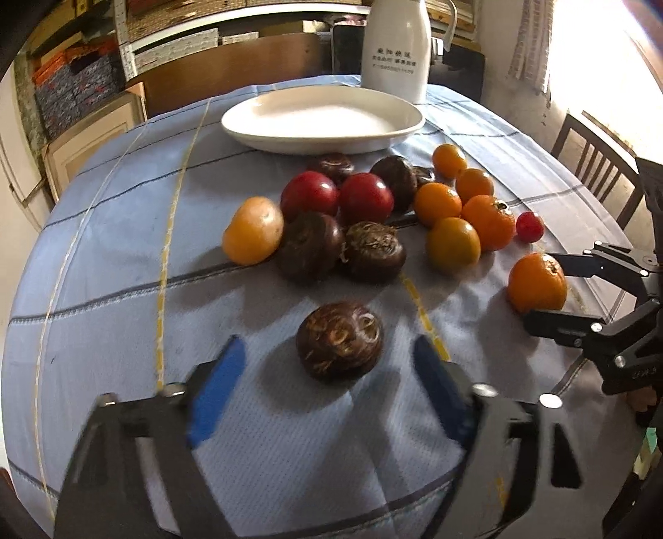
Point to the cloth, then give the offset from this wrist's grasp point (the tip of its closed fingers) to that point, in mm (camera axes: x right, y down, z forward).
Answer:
[124,248], offset (-184, -57, 45)

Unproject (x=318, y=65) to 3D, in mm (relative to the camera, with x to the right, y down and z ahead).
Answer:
(-43, -972, 900)

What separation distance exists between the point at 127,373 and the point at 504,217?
274 millimetres

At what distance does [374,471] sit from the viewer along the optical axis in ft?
0.29

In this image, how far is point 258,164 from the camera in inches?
9.56

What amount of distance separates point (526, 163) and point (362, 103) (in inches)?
11.25

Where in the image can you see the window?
(613, 54)

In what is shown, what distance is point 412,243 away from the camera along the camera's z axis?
0.573 feet

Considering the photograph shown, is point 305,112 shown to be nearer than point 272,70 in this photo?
Yes

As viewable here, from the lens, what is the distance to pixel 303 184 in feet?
0.52

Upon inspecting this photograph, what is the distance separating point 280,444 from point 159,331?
10.0 cm

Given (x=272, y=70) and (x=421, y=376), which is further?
(x=272, y=70)

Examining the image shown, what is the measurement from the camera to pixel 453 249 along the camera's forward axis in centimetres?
13.7

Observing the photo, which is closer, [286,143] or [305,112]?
[286,143]

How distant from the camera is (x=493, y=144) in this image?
315 millimetres

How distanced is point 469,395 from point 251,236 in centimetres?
13.0

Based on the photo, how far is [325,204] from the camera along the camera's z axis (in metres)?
0.16

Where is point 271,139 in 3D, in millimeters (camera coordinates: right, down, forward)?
(-51, -120, 204)

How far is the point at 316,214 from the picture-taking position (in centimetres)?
14.3
